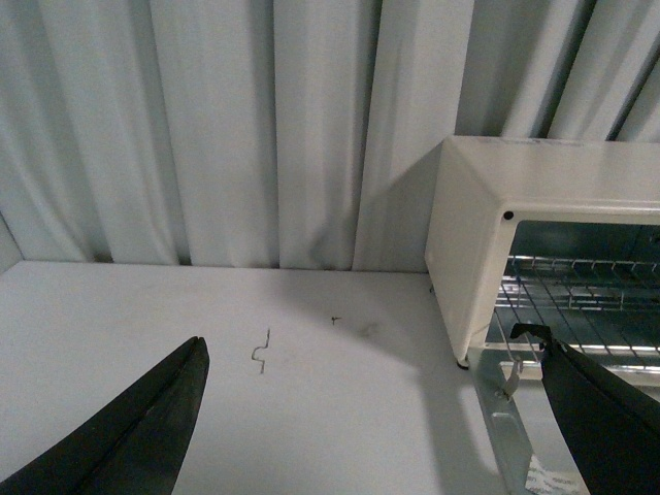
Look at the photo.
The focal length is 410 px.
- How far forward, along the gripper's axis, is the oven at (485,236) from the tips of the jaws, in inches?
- 8.9in
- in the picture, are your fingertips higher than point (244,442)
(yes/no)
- yes
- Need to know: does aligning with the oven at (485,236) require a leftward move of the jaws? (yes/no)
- no
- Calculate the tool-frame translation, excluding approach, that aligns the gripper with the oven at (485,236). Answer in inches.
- right: 4.8in; down: 3.6in
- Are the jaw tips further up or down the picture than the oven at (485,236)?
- down
